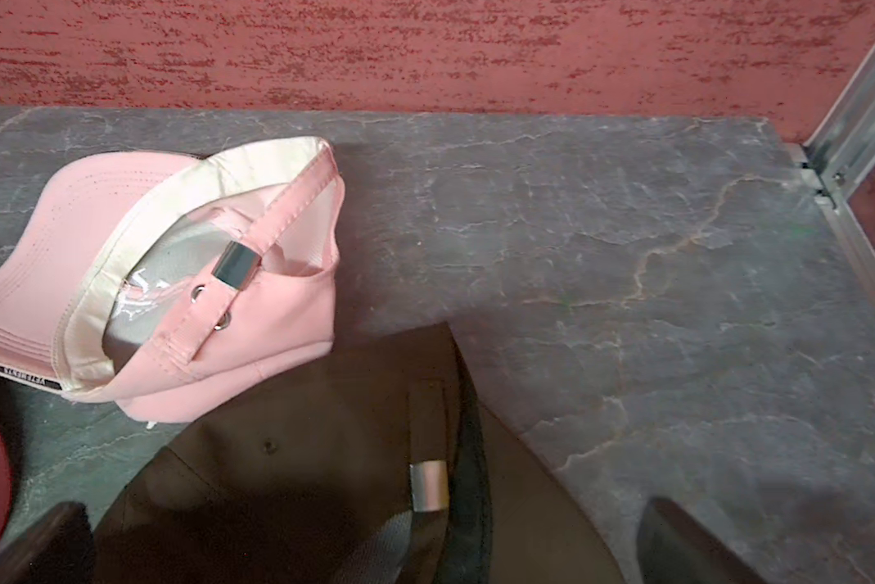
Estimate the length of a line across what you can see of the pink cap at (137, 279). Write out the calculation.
Actual span ≈ 18.1 cm
Edge pixels: (127, 152), (150, 420)
Span in pixels = sqrt((150 - 127)^2 + (420 - 152)^2) = 269 px
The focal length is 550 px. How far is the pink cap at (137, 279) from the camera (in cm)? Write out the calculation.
Distance from the camera = focal length * actual span / span in pixels = 550 * 18.1 / 269 = 37.0 cm
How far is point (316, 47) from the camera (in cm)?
46.4
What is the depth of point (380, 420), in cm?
26.8
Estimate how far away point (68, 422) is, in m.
0.335
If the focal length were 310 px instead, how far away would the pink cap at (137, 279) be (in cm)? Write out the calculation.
Distance from the camera = focal length * actual span / span in pixels = 310 * 18.1 / 269 = 20.9 cm
